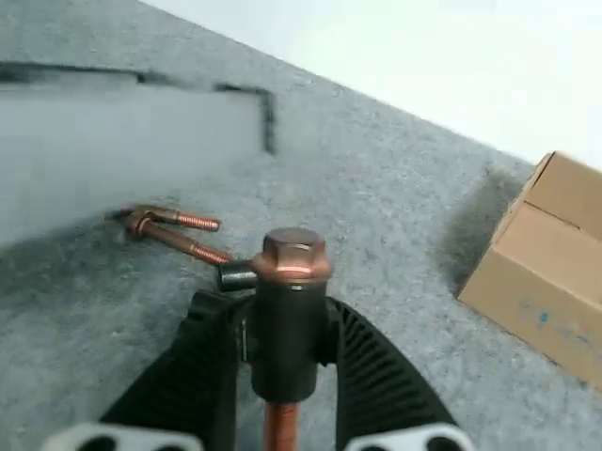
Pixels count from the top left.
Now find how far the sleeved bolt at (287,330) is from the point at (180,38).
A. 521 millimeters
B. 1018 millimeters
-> A. 521 millimeters
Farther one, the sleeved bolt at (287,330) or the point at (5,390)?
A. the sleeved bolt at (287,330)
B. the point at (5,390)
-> B. the point at (5,390)
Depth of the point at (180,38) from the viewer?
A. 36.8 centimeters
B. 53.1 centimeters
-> B. 53.1 centimeters
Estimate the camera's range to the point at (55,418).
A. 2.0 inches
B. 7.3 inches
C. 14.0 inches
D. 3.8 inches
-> B. 7.3 inches
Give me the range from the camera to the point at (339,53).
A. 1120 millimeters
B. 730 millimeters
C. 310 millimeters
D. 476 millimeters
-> D. 476 millimeters
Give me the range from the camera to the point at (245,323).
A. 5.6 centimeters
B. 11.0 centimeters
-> B. 11.0 centimeters
